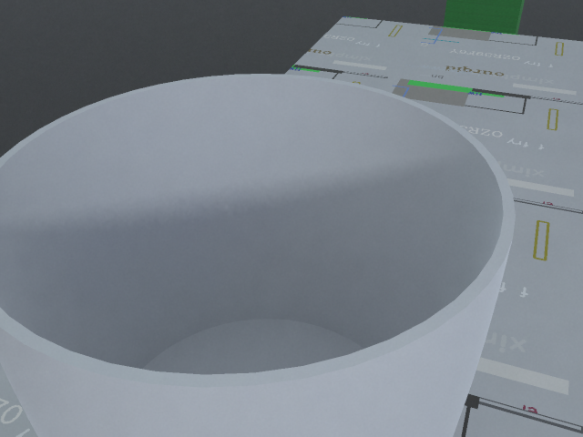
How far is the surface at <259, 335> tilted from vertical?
Approximately 90 deg
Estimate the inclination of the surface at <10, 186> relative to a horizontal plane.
Approximately 90 deg
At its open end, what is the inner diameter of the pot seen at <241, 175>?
Approximately 180 millimeters
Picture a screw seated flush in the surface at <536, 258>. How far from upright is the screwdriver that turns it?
Approximately 0 deg
